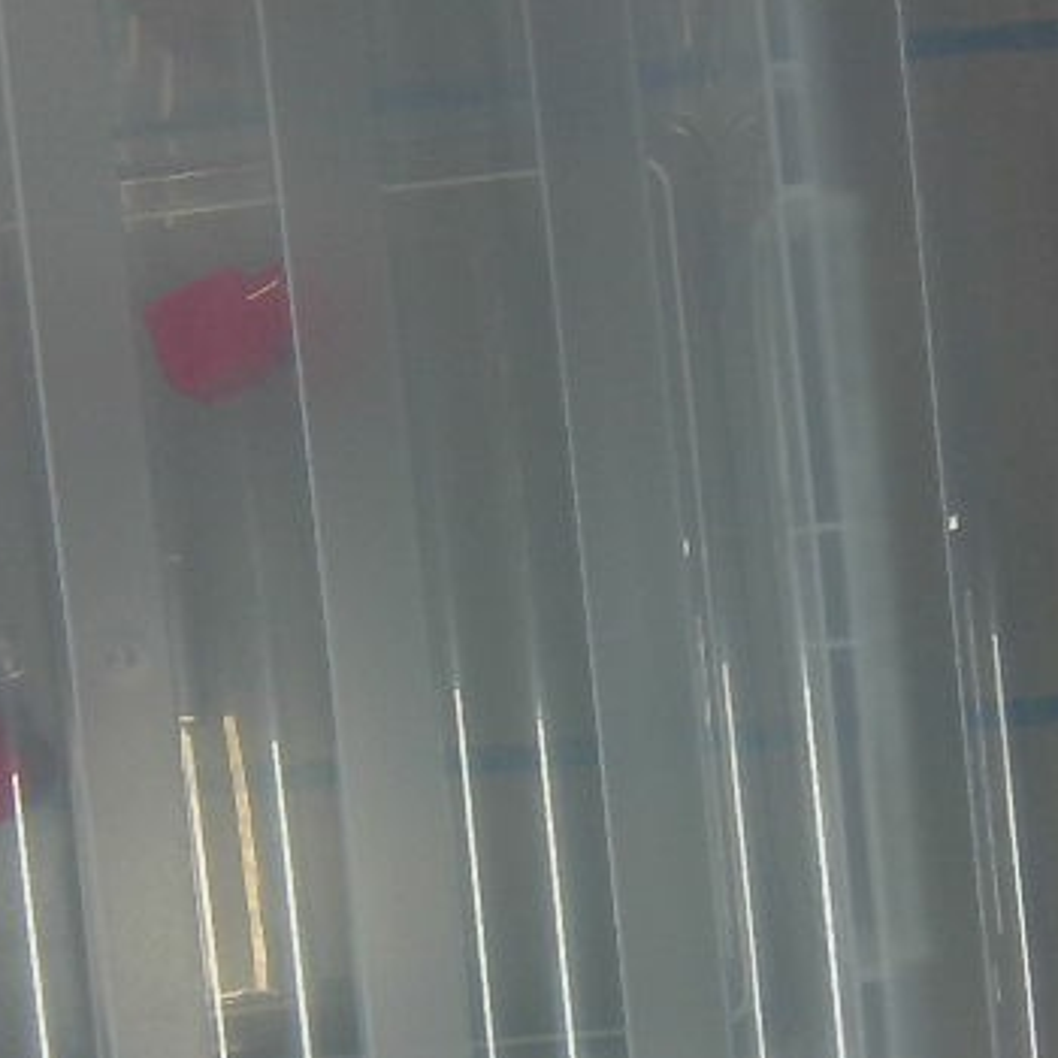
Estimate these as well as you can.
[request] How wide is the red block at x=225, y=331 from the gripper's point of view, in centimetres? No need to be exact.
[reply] about 5 cm
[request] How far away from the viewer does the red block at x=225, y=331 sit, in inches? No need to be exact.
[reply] about 20 in
